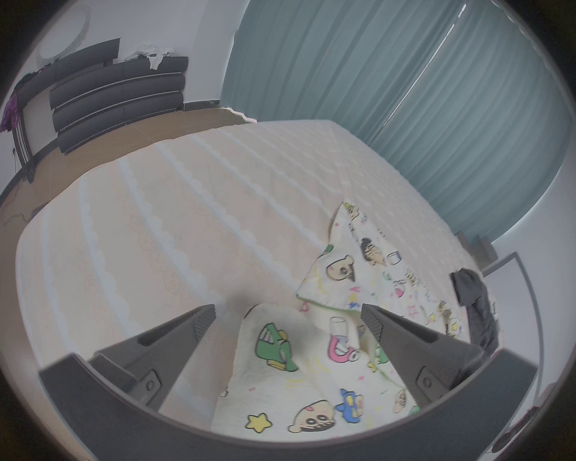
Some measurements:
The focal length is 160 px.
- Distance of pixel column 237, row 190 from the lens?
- 22.5 centimetres
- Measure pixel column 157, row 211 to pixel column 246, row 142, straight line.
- 25.9 centimetres
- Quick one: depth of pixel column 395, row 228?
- 36.6 centimetres
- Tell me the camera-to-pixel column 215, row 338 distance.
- 11.2 centimetres
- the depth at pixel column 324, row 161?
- 41.0 centimetres
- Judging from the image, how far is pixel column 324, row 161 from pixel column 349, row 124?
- 100.7 centimetres
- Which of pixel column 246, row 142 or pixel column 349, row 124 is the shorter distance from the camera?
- pixel column 246, row 142
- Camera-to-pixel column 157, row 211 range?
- 15.4 centimetres
